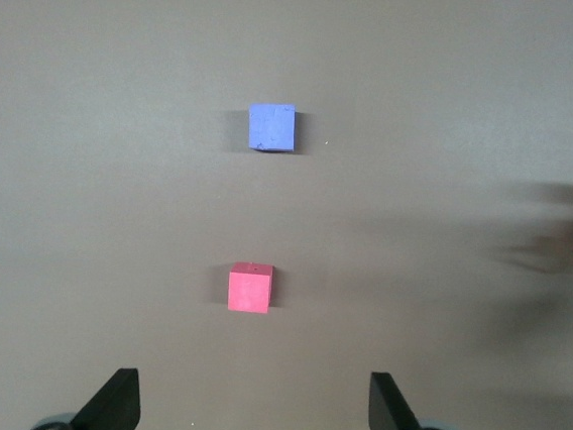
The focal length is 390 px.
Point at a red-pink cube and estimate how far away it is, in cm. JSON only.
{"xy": [251, 287], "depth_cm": 57.6}
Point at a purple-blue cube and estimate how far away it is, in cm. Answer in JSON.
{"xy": [271, 128], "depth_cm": 53.1}
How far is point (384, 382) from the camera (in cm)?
14.2
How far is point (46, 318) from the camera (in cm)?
66.3
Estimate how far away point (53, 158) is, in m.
0.61
